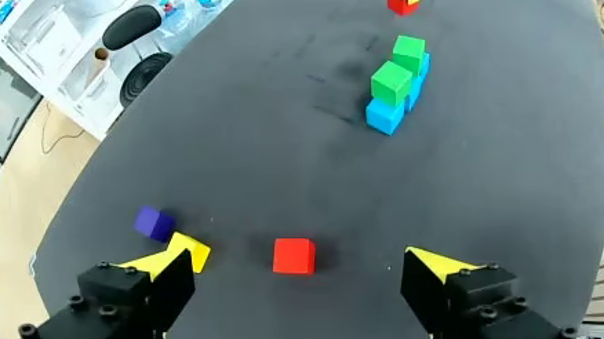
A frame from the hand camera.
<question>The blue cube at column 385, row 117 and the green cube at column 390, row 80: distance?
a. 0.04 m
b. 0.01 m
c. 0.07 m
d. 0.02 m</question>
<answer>a. 0.04 m</answer>
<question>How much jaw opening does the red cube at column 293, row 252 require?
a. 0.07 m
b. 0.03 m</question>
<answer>b. 0.03 m</answer>
